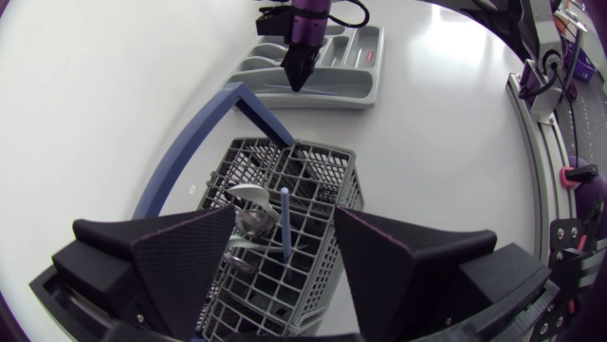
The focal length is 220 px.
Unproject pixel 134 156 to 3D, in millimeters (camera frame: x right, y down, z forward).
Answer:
(-482, 4, 516)

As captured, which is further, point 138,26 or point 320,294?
point 138,26

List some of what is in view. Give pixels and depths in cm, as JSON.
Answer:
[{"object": "blue utensil", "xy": [284, 220], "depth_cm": 12.1}]

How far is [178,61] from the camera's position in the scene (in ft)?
2.026

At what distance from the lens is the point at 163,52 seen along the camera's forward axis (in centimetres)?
55.7

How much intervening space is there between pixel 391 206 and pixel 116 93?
2.313 ft

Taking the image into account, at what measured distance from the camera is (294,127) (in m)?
0.395

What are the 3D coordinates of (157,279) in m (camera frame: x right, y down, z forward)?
(-0.039, 0.036, 0.045)

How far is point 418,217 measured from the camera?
0.760 feet

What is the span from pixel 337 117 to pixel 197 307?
35.0cm

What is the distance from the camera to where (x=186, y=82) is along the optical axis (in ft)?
2.173

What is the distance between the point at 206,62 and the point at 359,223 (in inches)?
32.93

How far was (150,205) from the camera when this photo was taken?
0.316ft

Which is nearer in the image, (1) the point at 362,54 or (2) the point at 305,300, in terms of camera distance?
(2) the point at 305,300

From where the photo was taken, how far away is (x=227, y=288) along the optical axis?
15.3 centimetres

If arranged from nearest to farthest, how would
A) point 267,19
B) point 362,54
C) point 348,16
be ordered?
point 267,19
point 362,54
point 348,16

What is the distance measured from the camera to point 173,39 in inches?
22.66

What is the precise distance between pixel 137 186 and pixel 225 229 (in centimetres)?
62.7
